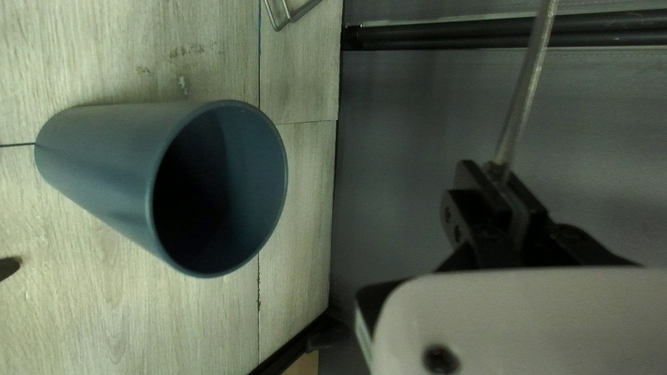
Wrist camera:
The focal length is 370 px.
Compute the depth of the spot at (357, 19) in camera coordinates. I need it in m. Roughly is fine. Approximately 0.58 m.
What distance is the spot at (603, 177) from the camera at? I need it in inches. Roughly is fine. Close to 17 in.
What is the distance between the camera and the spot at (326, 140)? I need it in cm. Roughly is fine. Somewhere near 52 cm.
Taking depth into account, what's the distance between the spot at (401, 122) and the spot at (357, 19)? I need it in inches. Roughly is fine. approx 7 in
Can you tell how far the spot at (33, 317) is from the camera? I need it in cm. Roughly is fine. About 26 cm from the camera.
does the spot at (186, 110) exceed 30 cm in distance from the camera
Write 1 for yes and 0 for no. 0
